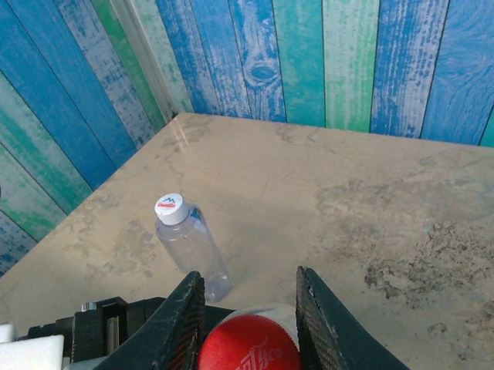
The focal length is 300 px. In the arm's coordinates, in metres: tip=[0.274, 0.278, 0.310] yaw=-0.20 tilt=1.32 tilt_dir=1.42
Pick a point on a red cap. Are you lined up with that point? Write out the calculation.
Red cap: pixel (248, 345)
Going straight down, the gripper lands: below the picture
Error right in the picture: about 0.000 m
Error up in the picture: about -0.020 m (measured in the arm's xy plane; from this camera angle, the point appears above the landing spot)
Picture right, in the arm's axes = (cos(yaw), sin(yaw)) = (cos(-0.20), sin(-0.20)) = (0.980, -0.199)
Picture up, in the arm's axes = (-sin(yaw), cos(yaw)) = (0.199, 0.980)
Move = error right * picture right + error up * picture up = 0.000 * (0.980, -0.199) + (-0.020) * (0.199, 0.980) = (-0.004, -0.020) m
New position = tip + move = (0.274, 0.278) + (-0.004, -0.020) = (0.270, 0.258) m
Distance to move = sqrt((-0.004)^2 + (-0.020)^2) = 0.02040 m
Lined up (within 0.02 m)? 0.02040 >= 0.02, so no
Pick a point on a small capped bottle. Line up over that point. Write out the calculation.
Small capped bottle: pixel (191, 250)
Going straight down, the gripper lands: below the picture
Error right in the picture: about -0.108 m
Error up in the picture: about 0.151 m
Picture right, in the arm's axes = (cos(yaw), sin(yaw)) = (cos(-0.20), sin(-0.20)) = (0.980, -0.199)
Picture up, in the arm's axes = (-sin(yaw), cos(yaw)) = (0.199, 0.980)
Move = error right * picture right + error up * picture up = -0.108 * (0.980, -0.199) + 0.151 * (0.199, 0.980) = (-0.076, 0.169) m
New position = tip + move = (0.274, 0.278) + (-0.076, 0.169) = (0.198, 0.447) m
Distance to move = sqrt((-0.076)^2 + 0.169^2) = 0.185 m
Lined up before moving (within 0.02 m)? 0.185 >= 0.02, so no
